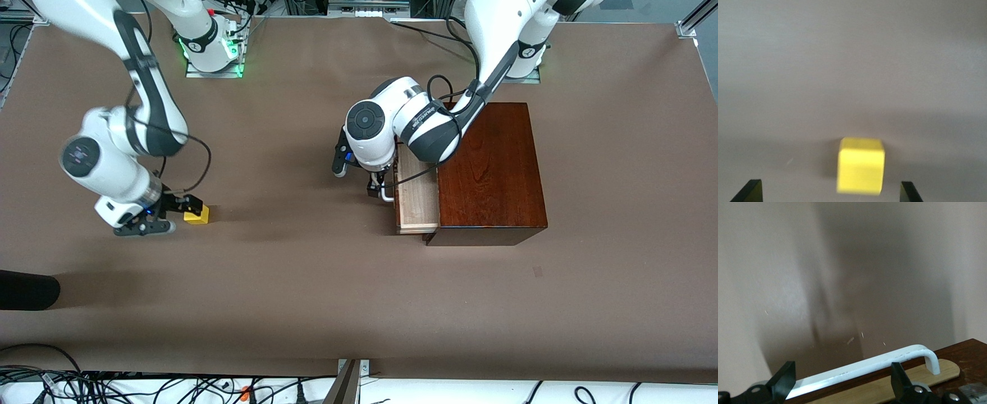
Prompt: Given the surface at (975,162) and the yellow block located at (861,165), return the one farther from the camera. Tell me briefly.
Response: The surface at (975,162) is deeper.

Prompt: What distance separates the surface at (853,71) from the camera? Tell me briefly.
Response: Somewhere near 0.283 meters.

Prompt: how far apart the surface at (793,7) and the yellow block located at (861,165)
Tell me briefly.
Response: Roughly 0.197 meters in a straight line.

